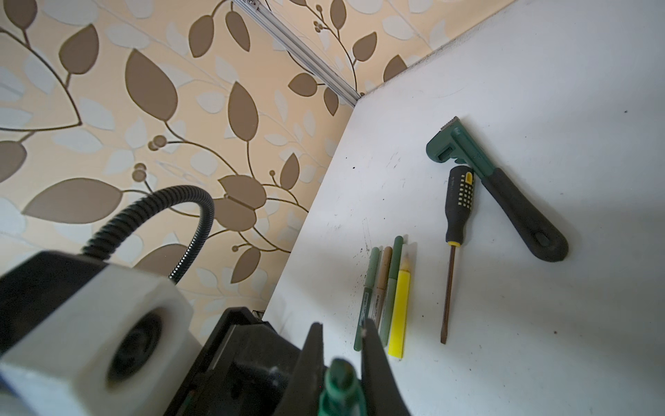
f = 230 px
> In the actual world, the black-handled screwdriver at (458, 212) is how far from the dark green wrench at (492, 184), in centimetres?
4.5cm
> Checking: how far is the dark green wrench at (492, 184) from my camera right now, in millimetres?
257mm
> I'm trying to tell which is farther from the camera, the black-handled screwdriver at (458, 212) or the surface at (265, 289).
the surface at (265, 289)
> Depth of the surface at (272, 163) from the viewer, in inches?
27.6in
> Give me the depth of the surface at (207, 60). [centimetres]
61.1cm
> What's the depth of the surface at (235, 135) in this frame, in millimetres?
650mm
